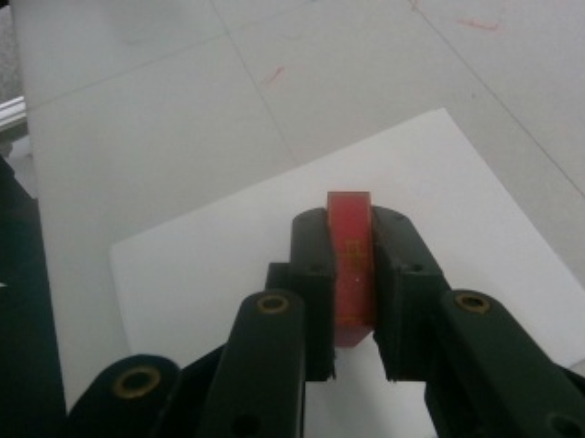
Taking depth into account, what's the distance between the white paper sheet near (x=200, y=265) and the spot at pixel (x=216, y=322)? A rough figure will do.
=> Measured in 3D, the distance from the white paper sheet near (x=200, y=265) to the spot at pixel (x=216, y=322) is 23 millimeters.
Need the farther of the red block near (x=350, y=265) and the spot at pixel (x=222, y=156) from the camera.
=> Between the red block near (x=350, y=265) and the spot at pixel (x=222, y=156), the greater distance from the camera belongs to the spot at pixel (x=222, y=156).
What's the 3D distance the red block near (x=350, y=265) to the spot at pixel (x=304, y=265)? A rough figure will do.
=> The segment joining the red block near (x=350, y=265) and the spot at pixel (x=304, y=265) has a length of 16 millimeters.
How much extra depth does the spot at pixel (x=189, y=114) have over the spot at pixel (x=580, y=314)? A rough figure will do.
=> The distance from the camera to the spot at pixel (x=189, y=114) minus the distance to the spot at pixel (x=580, y=314) comes out to 60 millimeters.
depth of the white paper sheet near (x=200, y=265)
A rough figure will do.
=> The z-distance from the camera to the white paper sheet near (x=200, y=265) is 151 millimeters.
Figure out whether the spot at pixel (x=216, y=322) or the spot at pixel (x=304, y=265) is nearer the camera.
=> Of the spot at pixel (x=304, y=265) and the spot at pixel (x=216, y=322), the one in front from the camera's view is the spot at pixel (x=304, y=265).
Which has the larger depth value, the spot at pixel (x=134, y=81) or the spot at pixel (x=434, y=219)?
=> From the camera's viewpoint, the farther of the spot at pixel (x=134, y=81) and the spot at pixel (x=434, y=219) is the spot at pixel (x=134, y=81).
